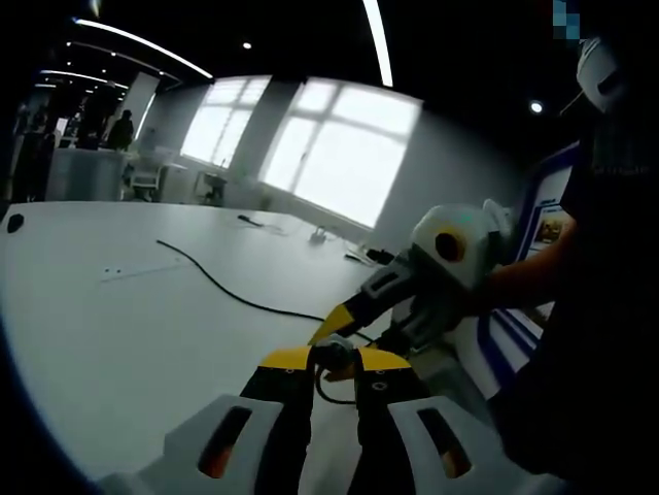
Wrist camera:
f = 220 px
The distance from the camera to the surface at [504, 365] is 1.21 m.
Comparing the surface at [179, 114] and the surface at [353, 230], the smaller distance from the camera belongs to the surface at [353, 230].
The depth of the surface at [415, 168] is 2.22 m.
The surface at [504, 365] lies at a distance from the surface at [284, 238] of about 2.00 m.
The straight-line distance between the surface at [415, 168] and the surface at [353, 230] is 1.02 m.
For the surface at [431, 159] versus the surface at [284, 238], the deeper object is the surface at [431, 159].
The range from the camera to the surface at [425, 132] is 2.13 m.
